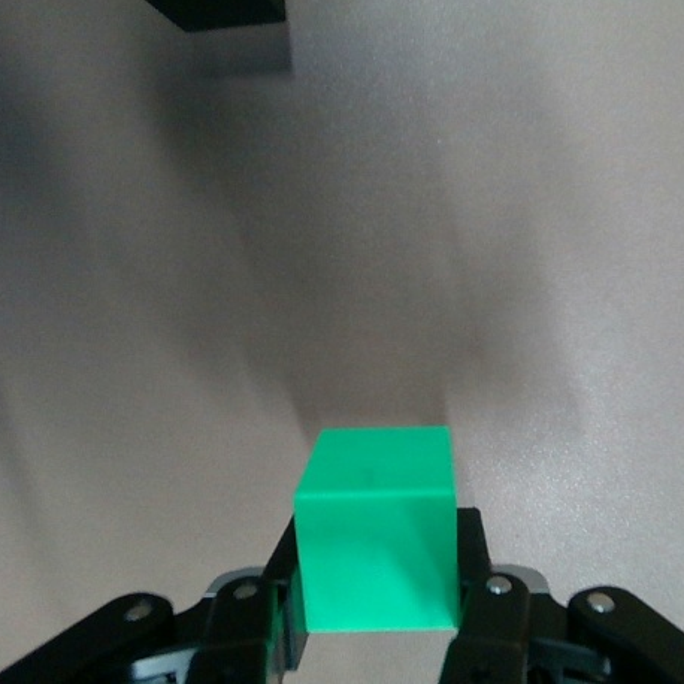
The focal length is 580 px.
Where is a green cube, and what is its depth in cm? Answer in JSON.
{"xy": [377, 501], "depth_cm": 12.3}
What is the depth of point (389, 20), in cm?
18.3
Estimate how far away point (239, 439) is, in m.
0.203
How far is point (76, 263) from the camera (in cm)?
20.1
